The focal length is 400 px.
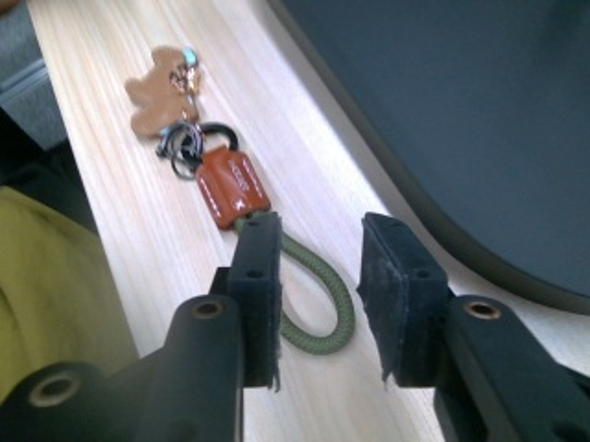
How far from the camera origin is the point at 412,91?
7.18 inches

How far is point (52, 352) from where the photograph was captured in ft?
0.688

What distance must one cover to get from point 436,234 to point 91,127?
0.184m

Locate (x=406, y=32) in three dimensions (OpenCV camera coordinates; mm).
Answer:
(53, -91, 193)

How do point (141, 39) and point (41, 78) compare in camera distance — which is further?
point (41, 78)

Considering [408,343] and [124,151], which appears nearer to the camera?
[408,343]

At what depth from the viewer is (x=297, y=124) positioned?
19.0cm

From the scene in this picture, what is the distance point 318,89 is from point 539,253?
0.389 ft

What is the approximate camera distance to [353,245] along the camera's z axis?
16.7 cm

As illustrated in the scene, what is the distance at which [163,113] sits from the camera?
0.665 ft

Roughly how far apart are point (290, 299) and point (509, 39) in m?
0.151

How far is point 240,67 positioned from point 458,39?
106 millimetres

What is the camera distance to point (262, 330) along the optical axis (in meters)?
0.075

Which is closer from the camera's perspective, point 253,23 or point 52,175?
point 253,23

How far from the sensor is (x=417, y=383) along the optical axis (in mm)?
78

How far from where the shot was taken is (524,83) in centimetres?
17.3

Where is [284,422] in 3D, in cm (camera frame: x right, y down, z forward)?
(-0.4, 7.6, 15.0)
